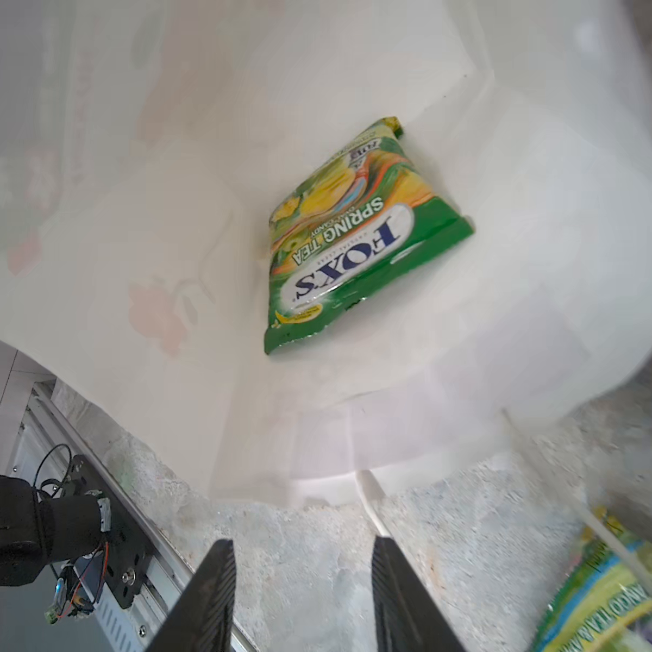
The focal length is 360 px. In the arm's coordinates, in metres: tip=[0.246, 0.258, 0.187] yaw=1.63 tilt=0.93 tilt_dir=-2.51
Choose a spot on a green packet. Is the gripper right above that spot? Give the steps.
Green packet: at (365, 220)
Going straight down, the gripper lands at: (457, 499)
Gap right in the image ~ -0.024 m
Gap up in the image ~ 0.161 m
Image right, in the arm's axes = (cos(yaw), sin(yaw)) = (cos(1.63), sin(1.63)) = (-0.059, 0.998)
Image up, in the arm's axes = (-sin(yaw), cos(yaw)) = (-0.998, -0.059)
Move = gap right * image right + gap up * image up = -0.024 * (-0.059, 0.998) + 0.161 * (-0.998, -0.059) = (-0.159, -0.033) m
Target = tip + move = (0.246, 0.258) + (-0.159, -0.033) = (0.087, 0.225) m
Length of the move = sqrt((-0.159)**2 + (-0.033)**2) = 0.162 m
Lined up (within 0.02 m)? 0.162 >= 0.02, so no
